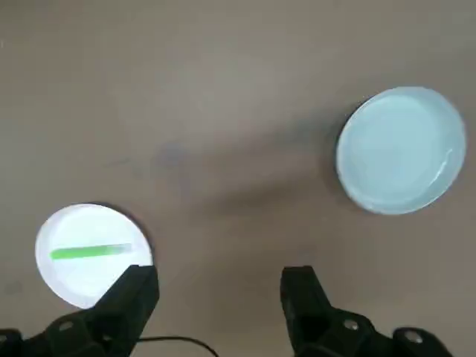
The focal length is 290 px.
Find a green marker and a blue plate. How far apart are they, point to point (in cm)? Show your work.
Green marker: at (90, 253), depth ≈ 46.6 cm
Blue plate: at (401, 151), depth ≈ 42.8 cm
Difference in the image plane ≈ 51.3 cm
Depth difference = 46.6 - 42.8 = 3.8 cm
Total distance = sqrt(difference in the image plane^2 + depth difference^2) = sqrt(51.3^2 + 3.8^2) = 51.4 cm
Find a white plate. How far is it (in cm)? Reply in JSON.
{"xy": [82, 277], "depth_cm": 47.4}
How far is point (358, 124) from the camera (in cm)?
41.9
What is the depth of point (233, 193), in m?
0.448
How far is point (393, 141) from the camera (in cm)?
42.5
